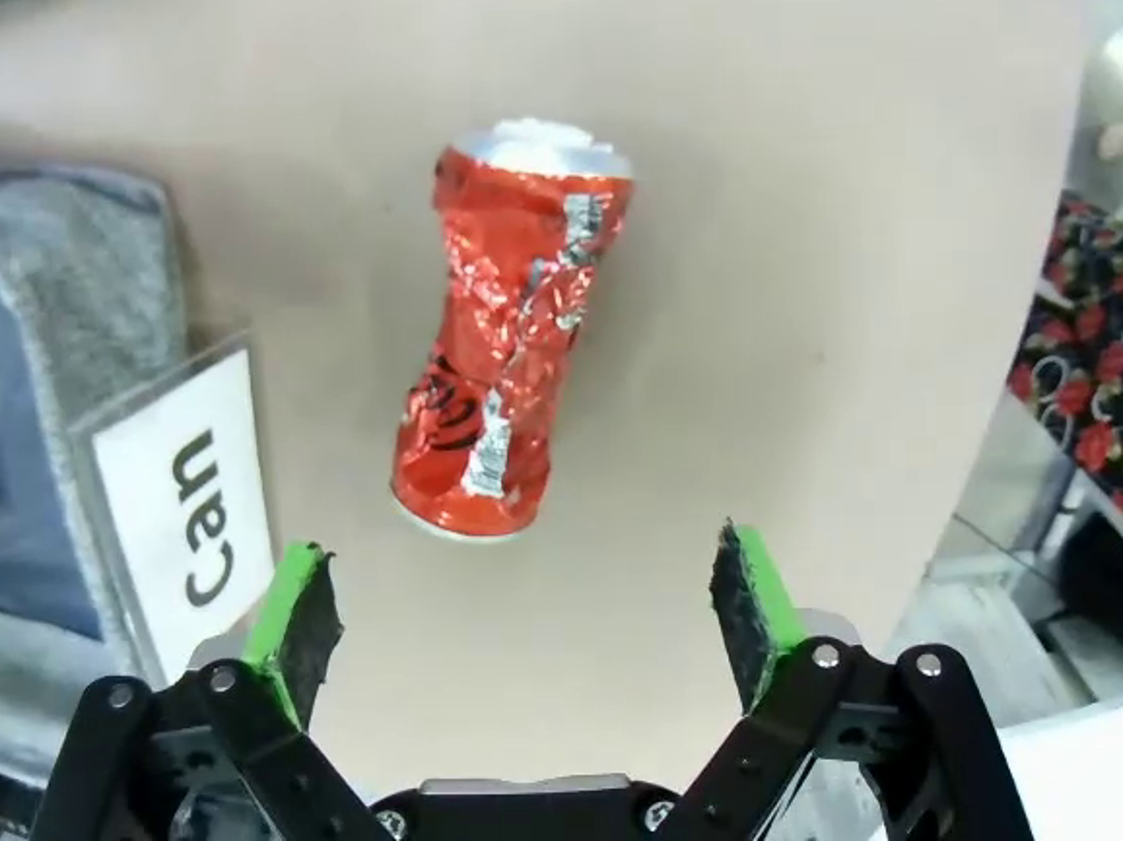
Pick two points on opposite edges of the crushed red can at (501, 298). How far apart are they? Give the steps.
Physical size ≈ 12.4 cm
Endpoints: (440, 531), (548, 124)
Size in the image = sqrt((548 - 440)^2 + (531 - 124)^2) = 421 px
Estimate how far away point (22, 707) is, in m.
0.292
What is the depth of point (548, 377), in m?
0.205
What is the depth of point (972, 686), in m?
0.086
